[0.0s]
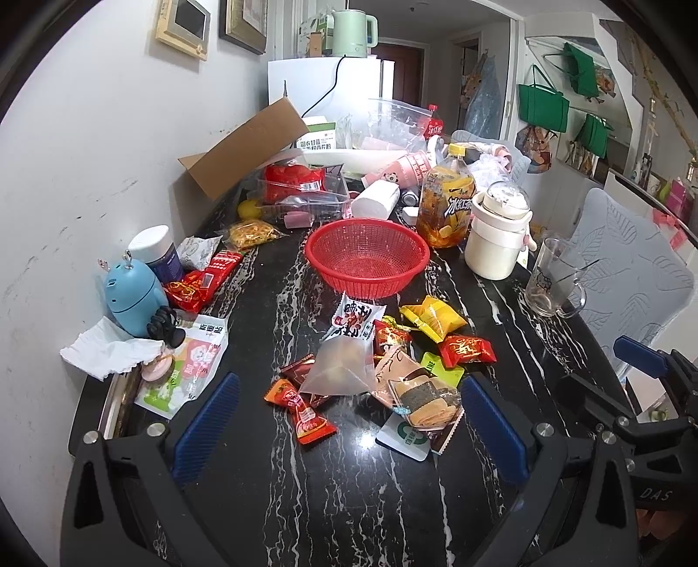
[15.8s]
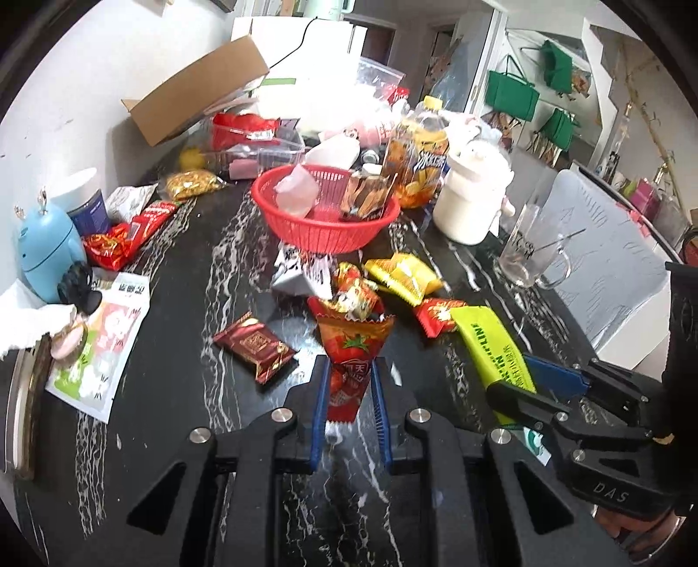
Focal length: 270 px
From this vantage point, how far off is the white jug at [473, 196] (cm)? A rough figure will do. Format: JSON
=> {"result_cm": 33}
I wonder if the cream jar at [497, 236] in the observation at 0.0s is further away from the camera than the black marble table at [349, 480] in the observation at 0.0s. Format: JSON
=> {"result": true}
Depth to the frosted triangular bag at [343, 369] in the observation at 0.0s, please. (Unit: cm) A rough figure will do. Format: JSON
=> {"result_cm": 23}
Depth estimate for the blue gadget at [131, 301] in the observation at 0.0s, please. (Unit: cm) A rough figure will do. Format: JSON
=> {"result_cm": 25}
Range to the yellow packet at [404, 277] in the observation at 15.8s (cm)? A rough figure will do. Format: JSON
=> {"result_cm": 26}
